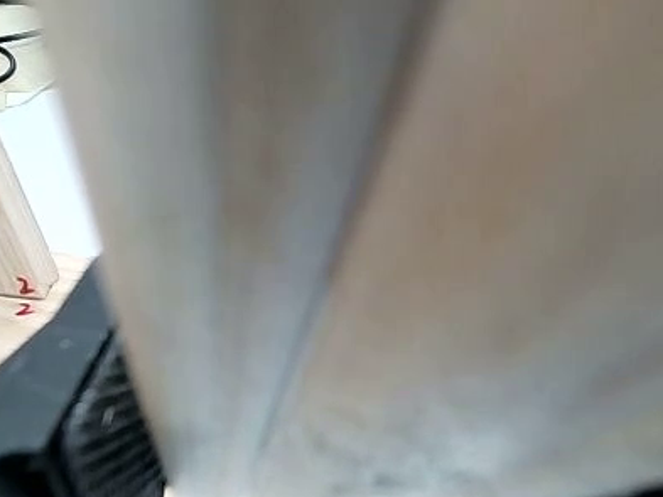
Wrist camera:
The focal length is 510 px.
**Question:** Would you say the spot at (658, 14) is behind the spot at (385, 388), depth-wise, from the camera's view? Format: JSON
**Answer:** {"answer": false}

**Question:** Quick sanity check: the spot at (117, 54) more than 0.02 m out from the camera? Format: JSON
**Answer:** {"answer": true}

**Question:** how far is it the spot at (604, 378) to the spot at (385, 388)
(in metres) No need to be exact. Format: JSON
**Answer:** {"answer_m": 0.02}

